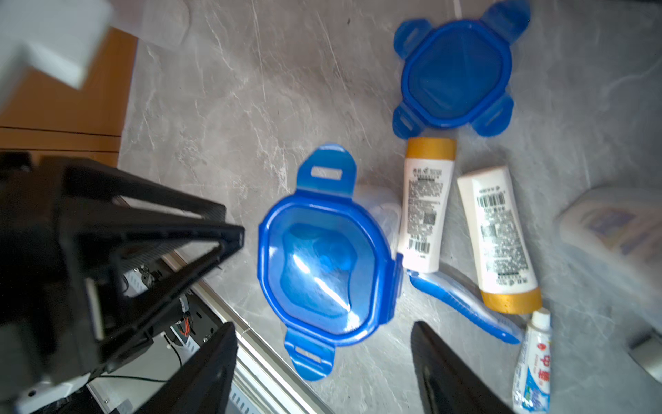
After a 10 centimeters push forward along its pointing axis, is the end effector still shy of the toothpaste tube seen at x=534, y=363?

no

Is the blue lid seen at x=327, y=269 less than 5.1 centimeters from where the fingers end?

yes

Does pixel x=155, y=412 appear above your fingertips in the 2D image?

no

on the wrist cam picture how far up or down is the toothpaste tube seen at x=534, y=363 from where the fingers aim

down 12.2 centimeters

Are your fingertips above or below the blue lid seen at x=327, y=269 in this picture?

below

